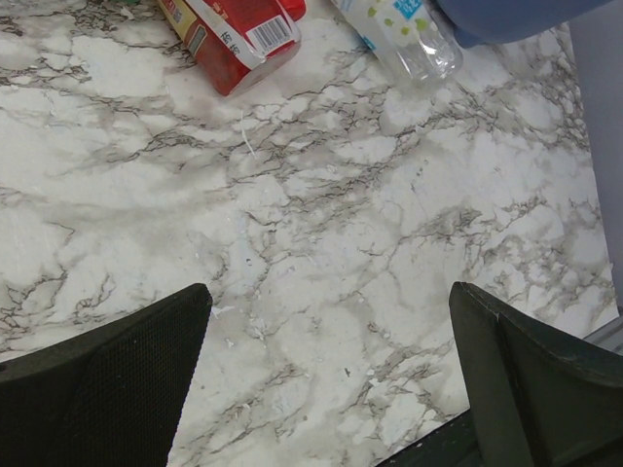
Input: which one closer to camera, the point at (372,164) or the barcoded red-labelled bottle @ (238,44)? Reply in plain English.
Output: Pretty sure it's the barcoded red-labelled bottle @ (238,44).
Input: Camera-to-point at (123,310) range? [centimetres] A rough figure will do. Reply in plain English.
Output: It's about 29 cm away.
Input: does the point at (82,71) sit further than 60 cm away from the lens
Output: no
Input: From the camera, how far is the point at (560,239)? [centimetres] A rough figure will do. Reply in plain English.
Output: 56 cm.
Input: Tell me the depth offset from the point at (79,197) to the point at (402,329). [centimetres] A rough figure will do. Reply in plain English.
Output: Something like 12 cm.
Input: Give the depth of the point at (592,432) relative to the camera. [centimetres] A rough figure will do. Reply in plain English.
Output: I'd say 6 cm.
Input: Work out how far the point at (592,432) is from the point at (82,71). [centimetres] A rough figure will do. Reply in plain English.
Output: Around 34 cm.
